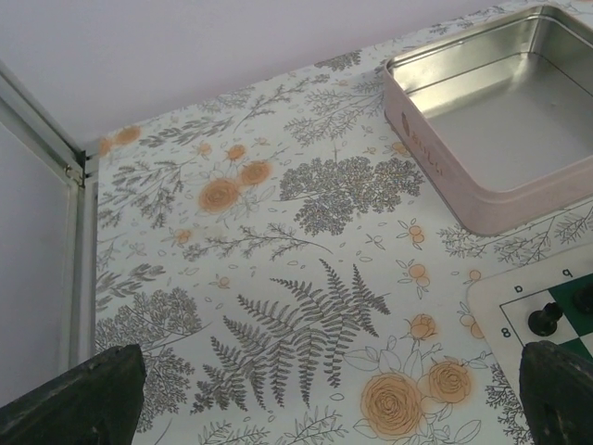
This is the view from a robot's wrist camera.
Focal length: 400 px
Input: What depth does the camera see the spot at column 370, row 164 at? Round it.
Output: about 0.37 m
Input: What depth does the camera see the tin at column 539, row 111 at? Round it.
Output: about 0.37 m
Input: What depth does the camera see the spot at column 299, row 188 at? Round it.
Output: about 0.37 m
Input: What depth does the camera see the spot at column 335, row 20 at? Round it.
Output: about 0.45 m
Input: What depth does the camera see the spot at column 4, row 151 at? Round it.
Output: about 0.41 m
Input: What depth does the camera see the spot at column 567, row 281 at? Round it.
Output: about 0.28 m
